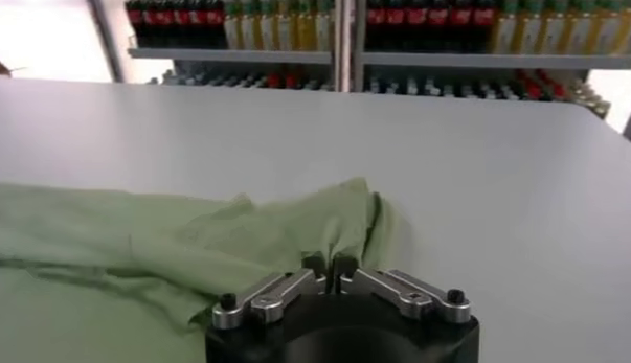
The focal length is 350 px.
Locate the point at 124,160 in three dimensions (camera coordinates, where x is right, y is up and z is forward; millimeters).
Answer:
(-236, 26, 431)

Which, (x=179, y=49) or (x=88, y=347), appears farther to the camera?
(x=179, y=49)

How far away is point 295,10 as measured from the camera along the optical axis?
1.281m

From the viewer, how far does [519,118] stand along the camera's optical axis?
50.5 centimetres

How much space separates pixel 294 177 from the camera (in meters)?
0.381

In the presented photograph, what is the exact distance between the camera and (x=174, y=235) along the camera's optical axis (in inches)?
11.24

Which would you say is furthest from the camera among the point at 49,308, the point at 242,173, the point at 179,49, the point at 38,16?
the point at 38,16

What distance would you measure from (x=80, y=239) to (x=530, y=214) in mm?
397

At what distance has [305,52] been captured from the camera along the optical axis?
1.297m

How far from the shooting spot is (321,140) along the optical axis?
0.460 metres

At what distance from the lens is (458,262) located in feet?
0.873

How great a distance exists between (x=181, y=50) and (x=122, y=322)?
1.383 meters

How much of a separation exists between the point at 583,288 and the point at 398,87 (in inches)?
49.54

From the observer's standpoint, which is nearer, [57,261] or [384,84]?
[57,261]

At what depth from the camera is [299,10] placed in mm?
1274

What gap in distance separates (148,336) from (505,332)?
0.226 meters

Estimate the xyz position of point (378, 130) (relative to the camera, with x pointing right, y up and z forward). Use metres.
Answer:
(0.087, 0.071, 0.482)

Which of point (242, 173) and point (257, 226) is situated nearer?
point (257, 226)

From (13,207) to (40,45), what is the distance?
8.725 feet

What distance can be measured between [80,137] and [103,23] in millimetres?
2090

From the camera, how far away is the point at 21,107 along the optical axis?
624 mm

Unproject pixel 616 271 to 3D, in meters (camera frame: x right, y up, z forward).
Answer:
(0.225, -0.067, 0.251)

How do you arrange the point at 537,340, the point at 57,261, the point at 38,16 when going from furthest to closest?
the point at 38,16, the point at 57,261, the point at 537,340
